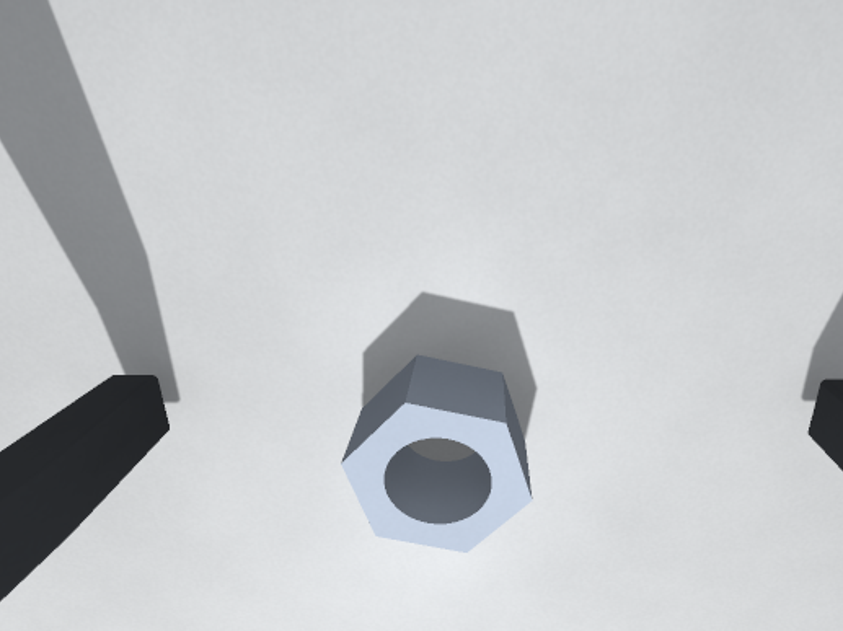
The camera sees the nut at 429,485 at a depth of 8.4 cm.
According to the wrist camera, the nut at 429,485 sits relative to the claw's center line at 1.5 cm down.
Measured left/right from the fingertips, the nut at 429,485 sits 1.0 cm to the left.
